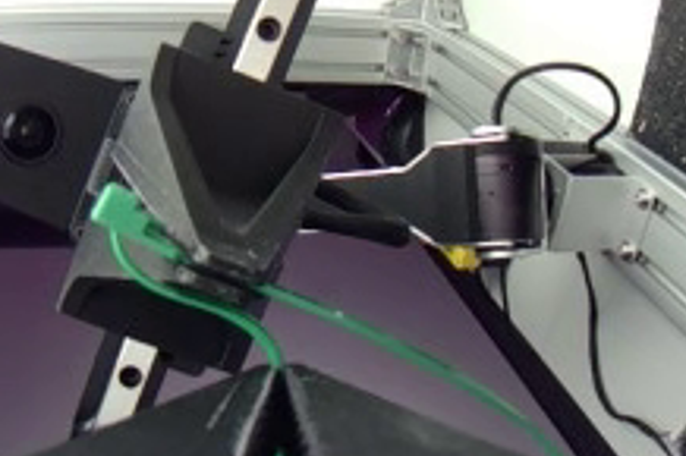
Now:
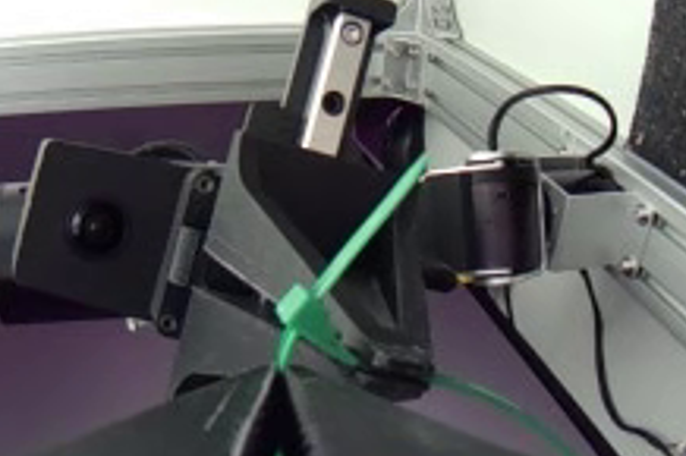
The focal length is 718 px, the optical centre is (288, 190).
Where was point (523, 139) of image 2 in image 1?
[526, 124]
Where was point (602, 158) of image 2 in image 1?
[603, 143]
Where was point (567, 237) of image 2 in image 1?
[568, 218]
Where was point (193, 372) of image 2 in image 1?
moved
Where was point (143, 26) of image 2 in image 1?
[150, 2]
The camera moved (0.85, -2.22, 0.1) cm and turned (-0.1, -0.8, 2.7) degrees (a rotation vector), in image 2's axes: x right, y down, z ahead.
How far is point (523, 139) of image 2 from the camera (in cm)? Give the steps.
Match in image 1: (526, 124)
Lens distortion: too large to triangulate
Depth by eye ~ 58.7 cm
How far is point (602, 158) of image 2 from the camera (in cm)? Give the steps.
Match in image 1: (603, 143)
Lens distortion: too large to triangulate
Depth by eye ~ 47.2 cm
